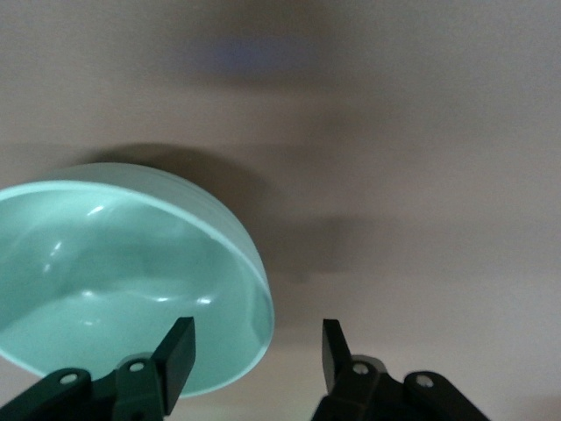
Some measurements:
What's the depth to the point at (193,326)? 15.5 centimeters
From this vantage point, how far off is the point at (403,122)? 15.3 centimeters
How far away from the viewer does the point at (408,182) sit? 17.0 centimeters
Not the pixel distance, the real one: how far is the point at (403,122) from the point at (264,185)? 7.2 centimeters
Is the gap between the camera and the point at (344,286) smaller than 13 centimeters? No
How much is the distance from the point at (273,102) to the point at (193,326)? 10.8 centimeters
